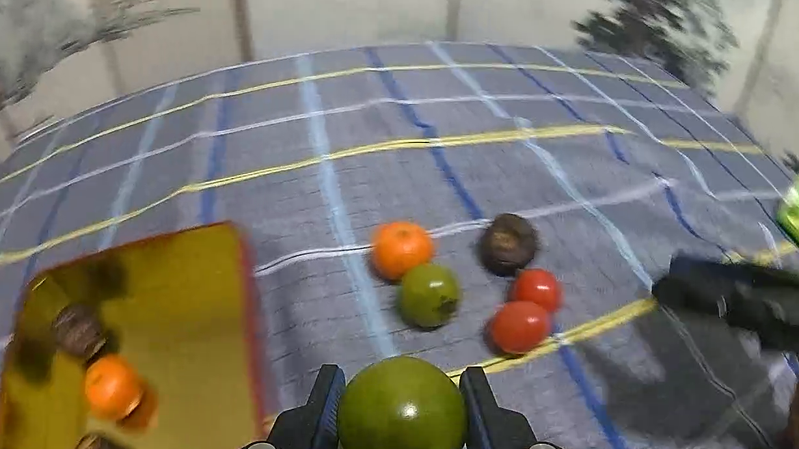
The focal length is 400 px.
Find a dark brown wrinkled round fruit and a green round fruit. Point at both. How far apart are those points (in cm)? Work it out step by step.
Dark brown wrinkled round fruit: at (508, 244), depth ≈ 25.7 cm
Green round fruit: at (429, 291), depth ≈ 21.9 cm
Offset across the image ≈ 6.3 cm
Depth offset = 25.7 - 21.9 = 3.8 cm
Distance = sqrt(offset across the image^2 + depth offset^2) = sqrt(6.3^2 + 3.8^2) = 7.4 cm
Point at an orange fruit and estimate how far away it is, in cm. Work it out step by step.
Location: (403, 244)
Edges: (372, 263), (425, 230)
Size in the image = sqrt((425 - 372)^2 + (263 - 230)^2) = 62 px
Physical size ≈ 3.9 cm
Depth = focal length * physical size / size in the image = 400 * 3.9 / 62 = 25.2 cm
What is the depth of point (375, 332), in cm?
23.5
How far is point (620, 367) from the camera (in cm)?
22.2
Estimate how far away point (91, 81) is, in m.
0.828
